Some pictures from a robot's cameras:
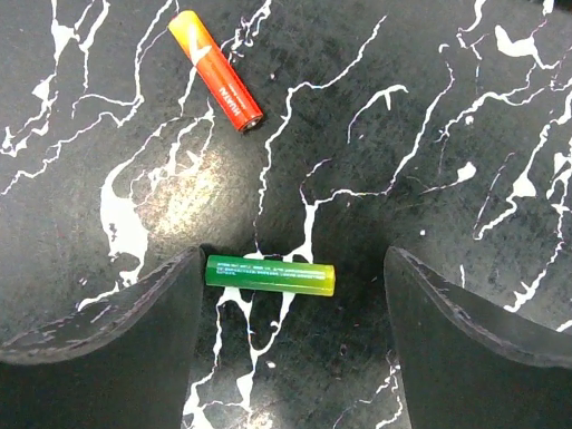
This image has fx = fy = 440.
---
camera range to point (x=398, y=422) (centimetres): 15.4
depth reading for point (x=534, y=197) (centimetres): 15.0
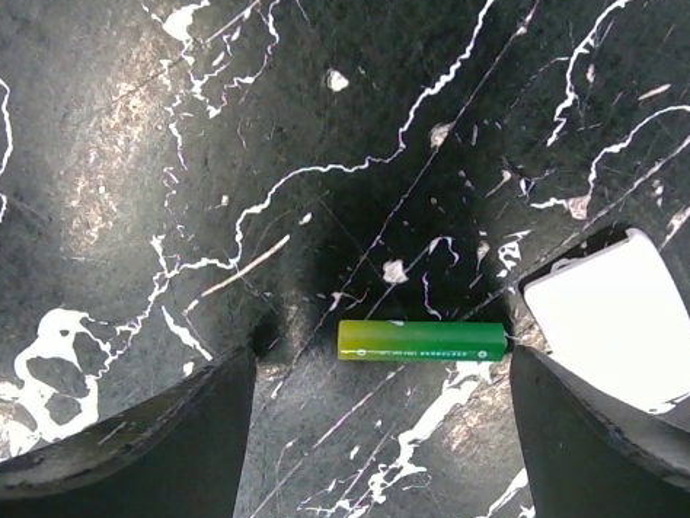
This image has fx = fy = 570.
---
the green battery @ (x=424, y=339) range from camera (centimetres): 14.5
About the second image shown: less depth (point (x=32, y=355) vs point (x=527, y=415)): point (x=527, y=415)
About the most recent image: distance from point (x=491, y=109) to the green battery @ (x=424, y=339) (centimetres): 5.9
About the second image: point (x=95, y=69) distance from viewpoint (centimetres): 13.7
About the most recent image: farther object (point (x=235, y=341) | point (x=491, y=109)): point (x=235, y=341)
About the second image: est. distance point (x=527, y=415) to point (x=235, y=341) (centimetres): 7.9
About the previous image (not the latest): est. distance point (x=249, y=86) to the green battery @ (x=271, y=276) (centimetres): 6.6
